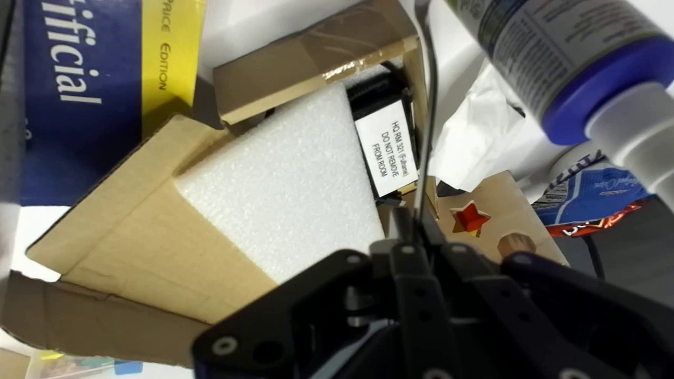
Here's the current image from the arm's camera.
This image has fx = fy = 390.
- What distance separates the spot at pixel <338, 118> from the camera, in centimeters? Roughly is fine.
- 24 centimeters
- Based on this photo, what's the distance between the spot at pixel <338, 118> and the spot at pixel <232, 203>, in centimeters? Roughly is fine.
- 8 centimeters
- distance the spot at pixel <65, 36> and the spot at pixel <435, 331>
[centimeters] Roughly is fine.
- 18 centimeters
